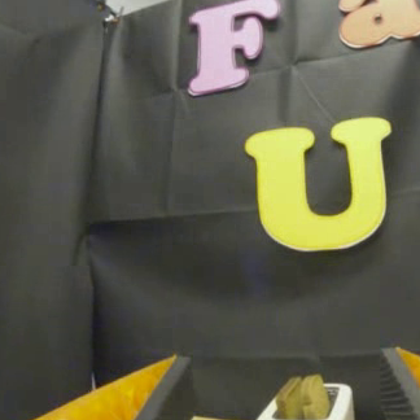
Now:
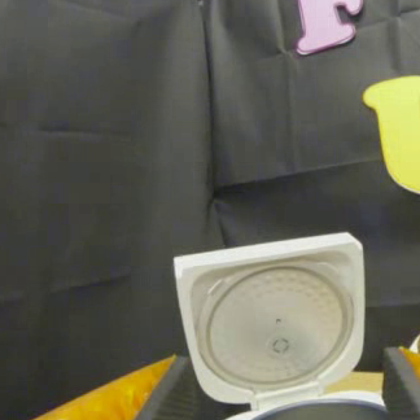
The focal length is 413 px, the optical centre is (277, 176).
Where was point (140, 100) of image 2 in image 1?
[24, 122]
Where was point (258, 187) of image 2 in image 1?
[129, 225]
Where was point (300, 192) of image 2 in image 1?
[169, 234]
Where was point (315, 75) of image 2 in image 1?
[202, 117]
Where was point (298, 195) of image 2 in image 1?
[168, 237]
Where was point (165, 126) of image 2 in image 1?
[44, 152]
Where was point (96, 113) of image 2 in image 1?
out of view
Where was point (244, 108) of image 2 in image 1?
[126, 142]
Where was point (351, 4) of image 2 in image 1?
[250, 48]
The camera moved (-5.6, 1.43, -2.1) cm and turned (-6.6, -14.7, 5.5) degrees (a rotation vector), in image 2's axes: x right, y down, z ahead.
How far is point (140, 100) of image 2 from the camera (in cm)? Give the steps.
Match in image 1: (24, 122)
Lens distortion: too large to triangulate
Depth ≈ 115.7 cm
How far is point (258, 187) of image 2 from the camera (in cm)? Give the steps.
Match in image 1: (129, 225)
Lens distortion: too large to triangulate
Depth ≈ 122.2 cm
